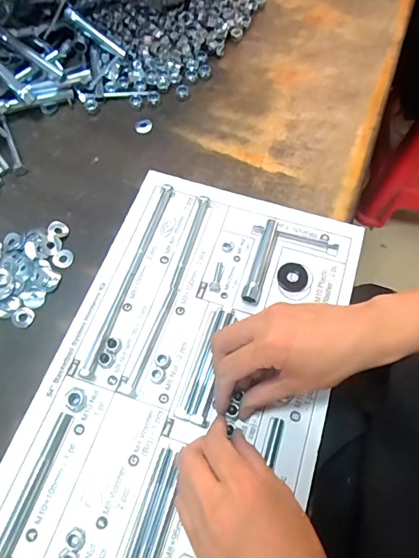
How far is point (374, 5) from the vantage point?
592 mm

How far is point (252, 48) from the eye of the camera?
57.2cm

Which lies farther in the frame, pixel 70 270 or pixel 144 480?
pixel 70 270

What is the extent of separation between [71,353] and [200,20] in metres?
0.452

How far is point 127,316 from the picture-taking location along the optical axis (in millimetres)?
397

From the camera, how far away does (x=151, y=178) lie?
0.465m

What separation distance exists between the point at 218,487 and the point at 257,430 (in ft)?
0.299

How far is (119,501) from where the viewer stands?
0.332m

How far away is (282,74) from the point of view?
546mm

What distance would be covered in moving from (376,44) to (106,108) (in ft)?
1.215

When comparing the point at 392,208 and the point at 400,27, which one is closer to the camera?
the point at 400,27

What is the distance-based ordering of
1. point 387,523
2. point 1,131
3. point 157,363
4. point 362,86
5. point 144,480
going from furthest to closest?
point 362,86 > point 1,131 > point 157,363 > point 144,480 > point 387,523

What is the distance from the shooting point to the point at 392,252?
128.6 centimetres

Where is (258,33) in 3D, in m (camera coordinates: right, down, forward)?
(0.066, -0.335, 0.578)

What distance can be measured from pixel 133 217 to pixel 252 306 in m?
0.157

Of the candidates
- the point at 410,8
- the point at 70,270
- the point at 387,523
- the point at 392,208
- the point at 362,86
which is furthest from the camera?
the point at 392,208

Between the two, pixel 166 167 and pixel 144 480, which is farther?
pixel 166 167

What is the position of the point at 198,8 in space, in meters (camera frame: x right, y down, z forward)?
(-0.014, -0.354, 0.556)

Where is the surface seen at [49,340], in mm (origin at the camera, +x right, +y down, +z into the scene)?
(-148, 57, 393)

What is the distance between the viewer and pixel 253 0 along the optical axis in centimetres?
59.0

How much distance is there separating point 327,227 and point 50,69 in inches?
14.25

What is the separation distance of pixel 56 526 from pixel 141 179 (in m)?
0.334

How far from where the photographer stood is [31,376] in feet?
1.243
